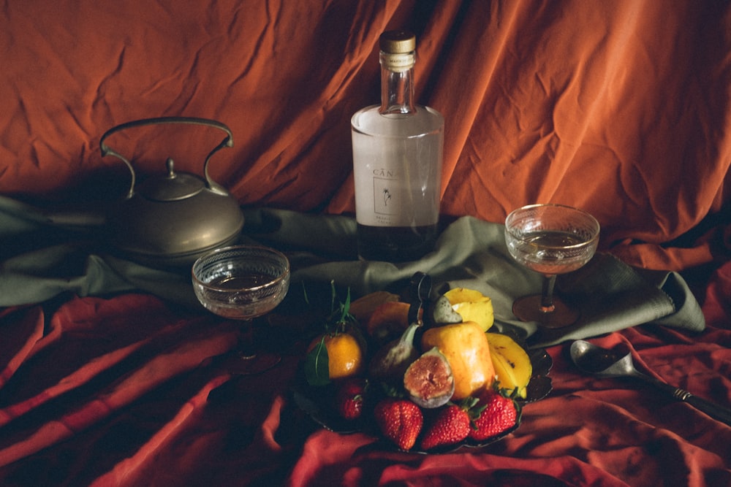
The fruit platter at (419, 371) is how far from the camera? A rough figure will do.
roughly 89cm
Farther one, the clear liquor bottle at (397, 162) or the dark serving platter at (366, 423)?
the clear liquor bottle
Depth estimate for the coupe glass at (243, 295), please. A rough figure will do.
roughly 98cm
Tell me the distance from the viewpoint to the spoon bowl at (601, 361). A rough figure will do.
roughly 100cm
